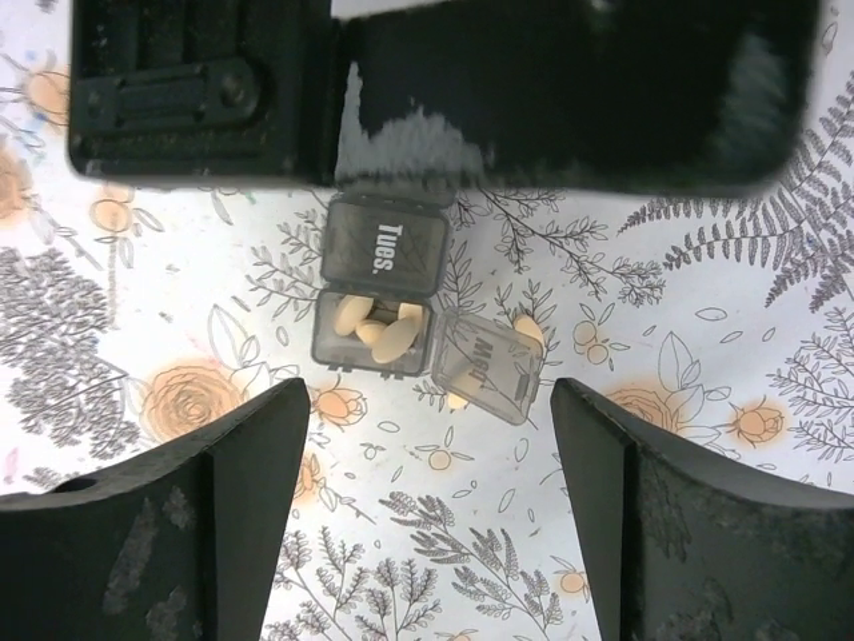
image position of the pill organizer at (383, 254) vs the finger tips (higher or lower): higher
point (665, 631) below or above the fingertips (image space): below
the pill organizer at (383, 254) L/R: left
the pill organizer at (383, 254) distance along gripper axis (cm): 4
